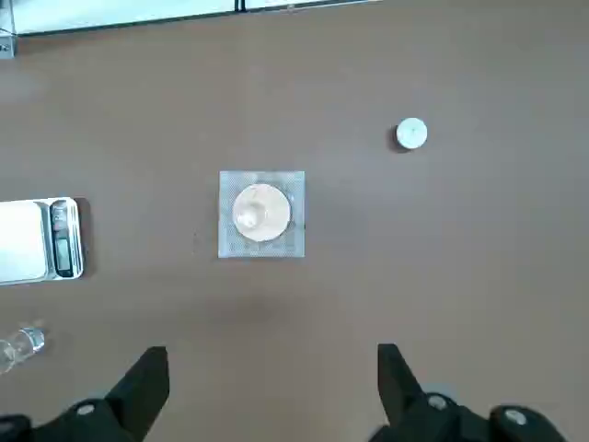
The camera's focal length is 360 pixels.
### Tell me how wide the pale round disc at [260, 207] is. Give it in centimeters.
That'd be about 8.2cm.

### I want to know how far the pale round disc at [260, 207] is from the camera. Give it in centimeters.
It's roughly 51.3cm from the lens.

